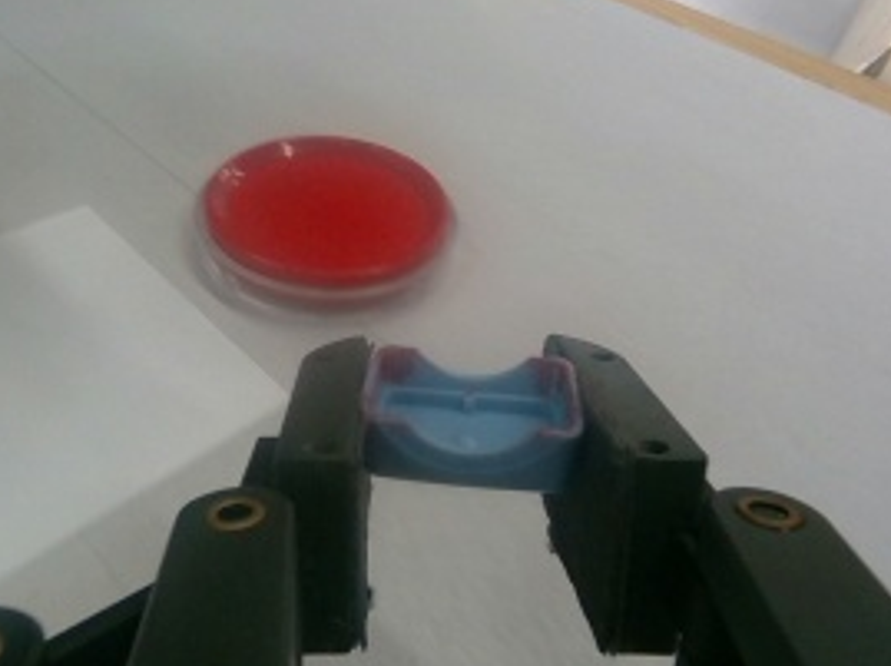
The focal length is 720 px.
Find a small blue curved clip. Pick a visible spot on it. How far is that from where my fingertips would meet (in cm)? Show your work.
Where the fingertips would meet: pixel (449, 411), depth: about 11.2 cm
Small blue curved clip: pixel (471, 425), depth: about 7.7 cm
Forward = object depth - fingertip depth = 7.7 - 11.2 = -3.5 cm
Right of the fingertips: about 0.0 cm
Down from the fingertips: about -0.1 cm
Straight-line distance = sqrt(forward^2 + right^2 + down^2) = sqrt((-3.5)^2 + 0.0^2 + (-0.1)^2) = 3.5 cm
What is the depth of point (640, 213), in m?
0.262
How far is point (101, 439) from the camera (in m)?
0.171
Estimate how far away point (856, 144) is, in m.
0.322
